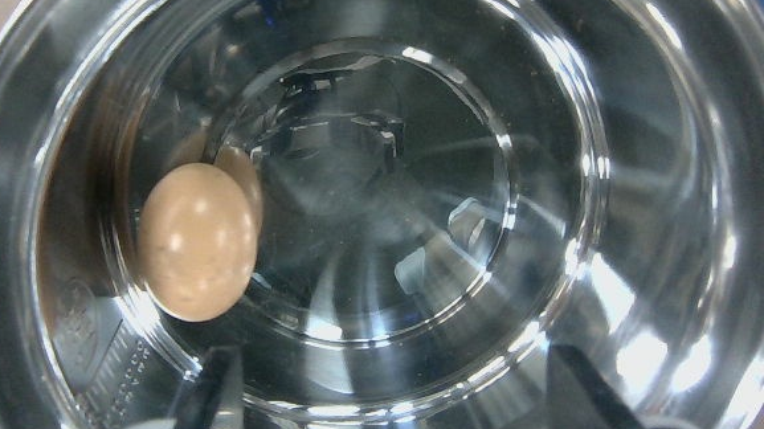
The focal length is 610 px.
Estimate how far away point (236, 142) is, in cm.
25.8
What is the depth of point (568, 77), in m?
0.242
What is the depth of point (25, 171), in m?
0.155
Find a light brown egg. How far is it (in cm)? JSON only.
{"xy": [197, 242], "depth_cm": 22.8}
